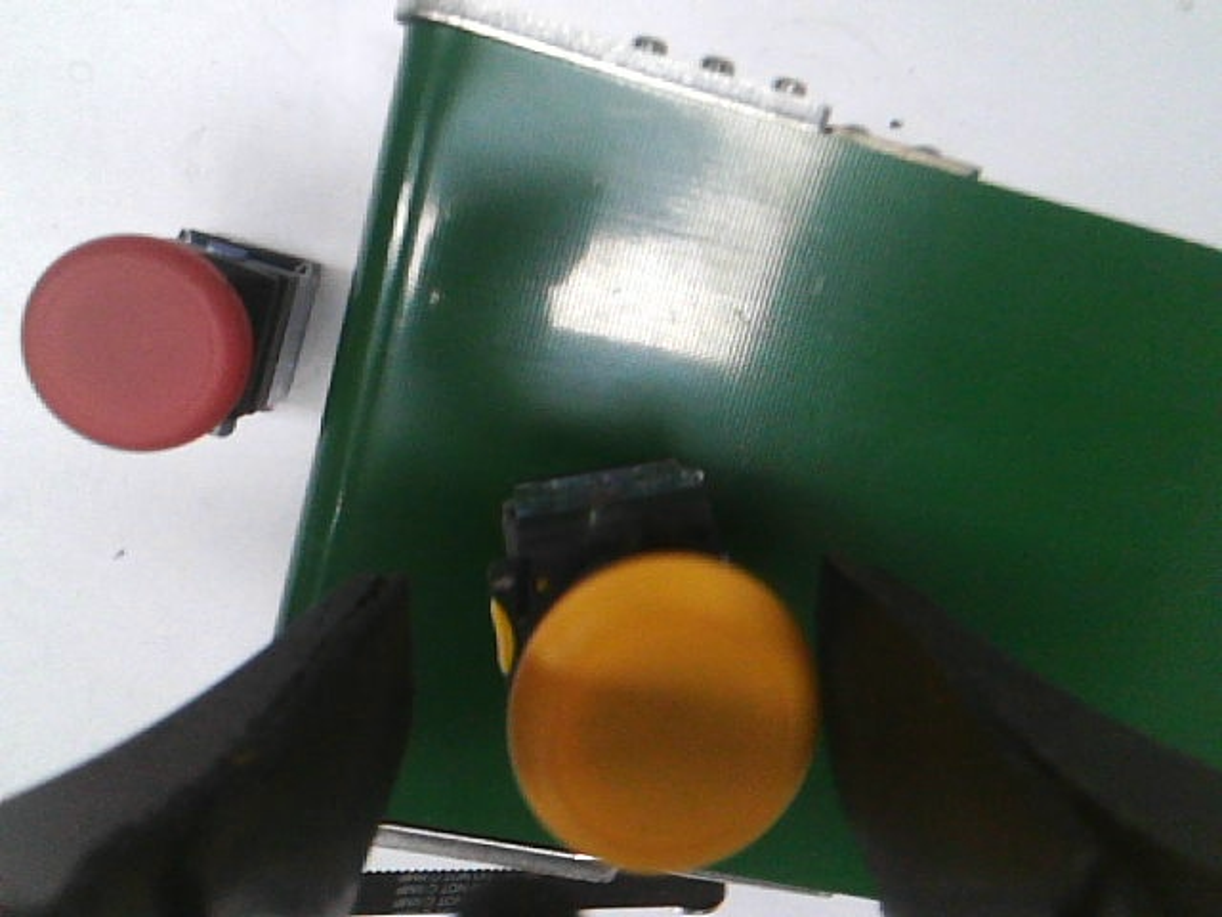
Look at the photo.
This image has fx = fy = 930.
In the photo, is the red button @ (x=138, y=339) right or left of the yellow button @ (x=663, y=705)? left
Picture-wise, does getting the yellow button @ (x=663, y=705) to the red button @ (x=138, y=339) require moving it down or up? up
Is the yellow button @ (x=663, y=705) too wide for gripper fingers that max out at 6 cm? Write 1 for yes and 0 for no. 0
